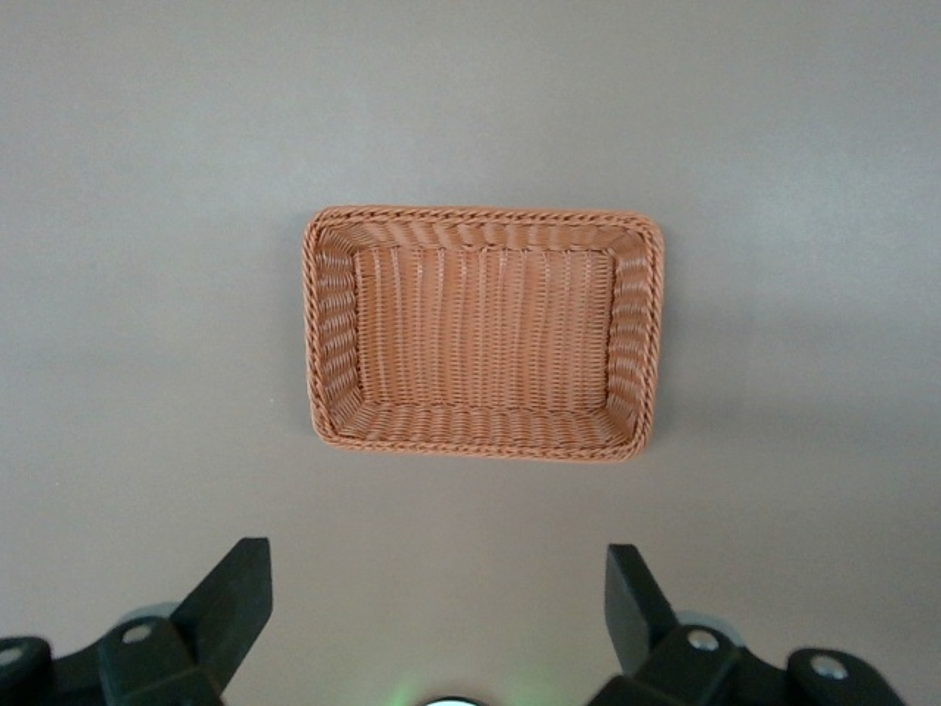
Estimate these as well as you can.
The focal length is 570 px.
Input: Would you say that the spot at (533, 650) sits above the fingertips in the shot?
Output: No.
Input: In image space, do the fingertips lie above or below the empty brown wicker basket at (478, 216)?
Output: The fingertips appear below the empty brown wicker basket at (478, 216) in the image.
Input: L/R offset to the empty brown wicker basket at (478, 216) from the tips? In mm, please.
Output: About 13 mm right.
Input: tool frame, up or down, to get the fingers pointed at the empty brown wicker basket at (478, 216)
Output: Move the gripper up.
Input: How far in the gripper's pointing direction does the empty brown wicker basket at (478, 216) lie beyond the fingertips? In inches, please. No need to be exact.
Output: Around 15 in to go.
